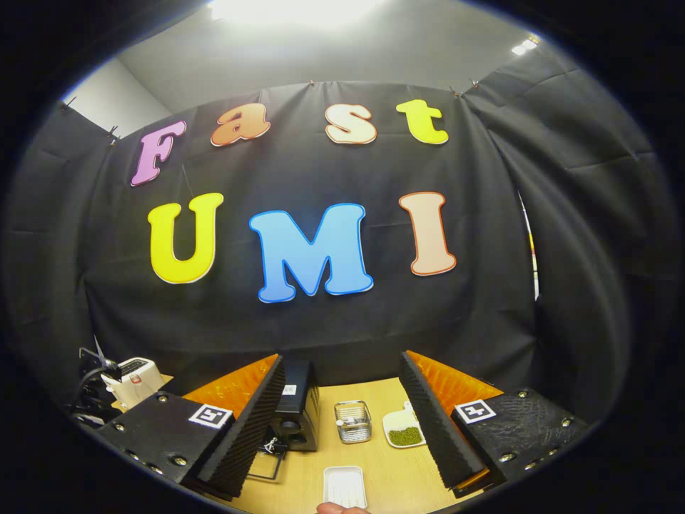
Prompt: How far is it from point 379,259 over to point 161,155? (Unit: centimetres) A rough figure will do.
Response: They're about 93 cm apart.

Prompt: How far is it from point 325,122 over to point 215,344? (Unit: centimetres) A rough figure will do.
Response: They're about 92 cm apart.

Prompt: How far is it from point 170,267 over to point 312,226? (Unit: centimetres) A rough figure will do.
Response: They're about 49 cm apart.

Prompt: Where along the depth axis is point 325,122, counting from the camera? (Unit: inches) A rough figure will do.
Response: That's 26 in.

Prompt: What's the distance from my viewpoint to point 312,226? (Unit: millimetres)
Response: Somewhere near 647 mm.

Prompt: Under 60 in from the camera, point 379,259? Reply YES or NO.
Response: YES

